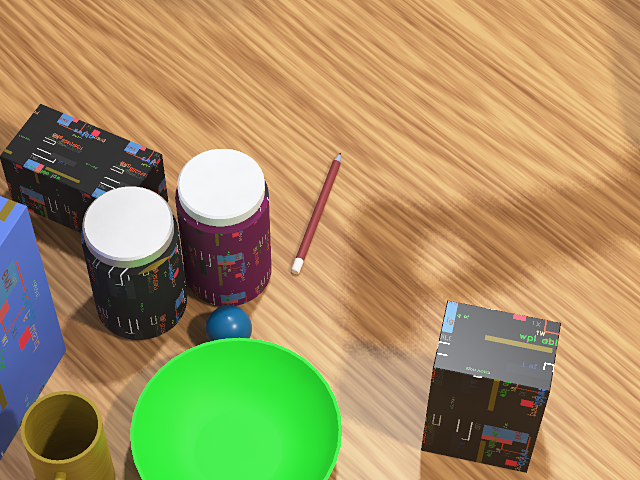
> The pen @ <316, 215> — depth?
I'd estimate 1.45 m.
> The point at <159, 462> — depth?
I'd estimate 1.29 m.
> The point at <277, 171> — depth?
I'd estimate 1.49 m.
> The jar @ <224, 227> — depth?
I'd estimate 1.29 m.
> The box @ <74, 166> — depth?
I'd estimate 1.39 m.
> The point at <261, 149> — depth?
I'd estimate 1.50 m.
